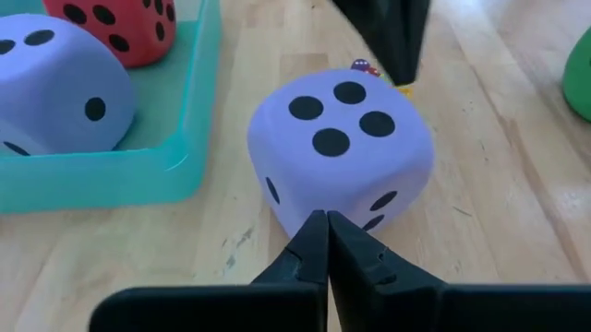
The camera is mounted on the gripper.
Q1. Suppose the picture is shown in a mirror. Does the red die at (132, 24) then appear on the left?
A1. no

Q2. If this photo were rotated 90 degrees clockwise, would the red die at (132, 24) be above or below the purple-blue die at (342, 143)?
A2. above

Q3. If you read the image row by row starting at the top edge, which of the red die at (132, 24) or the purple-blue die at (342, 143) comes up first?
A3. the red die

